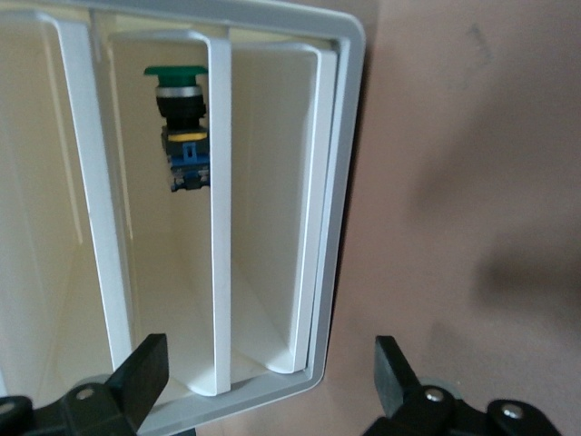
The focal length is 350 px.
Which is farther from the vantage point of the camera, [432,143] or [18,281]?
[18,281]

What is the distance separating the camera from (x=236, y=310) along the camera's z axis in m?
0.344

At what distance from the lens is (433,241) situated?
180mm

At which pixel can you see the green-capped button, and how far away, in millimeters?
[180, 123], 222 millimeters

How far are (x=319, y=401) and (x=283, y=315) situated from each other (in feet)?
0.297

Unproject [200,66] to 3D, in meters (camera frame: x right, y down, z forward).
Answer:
(-0.057, -0.095, 0.214)

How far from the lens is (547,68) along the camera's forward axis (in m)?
0.126

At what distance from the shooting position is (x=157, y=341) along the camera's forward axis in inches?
5.56

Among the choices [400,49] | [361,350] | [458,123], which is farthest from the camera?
[361,350]

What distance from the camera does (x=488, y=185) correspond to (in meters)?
0.150

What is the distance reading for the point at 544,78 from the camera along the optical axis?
12.7 cm

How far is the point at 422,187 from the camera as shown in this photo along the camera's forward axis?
0.185m

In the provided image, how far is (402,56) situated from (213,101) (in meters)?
0.106

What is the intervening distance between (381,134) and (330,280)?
117 mm

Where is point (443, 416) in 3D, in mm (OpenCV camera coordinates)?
(41, 53, 95)

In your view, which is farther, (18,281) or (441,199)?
(18,281)

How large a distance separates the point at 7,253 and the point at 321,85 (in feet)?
0.860

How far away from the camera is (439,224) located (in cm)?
17.6
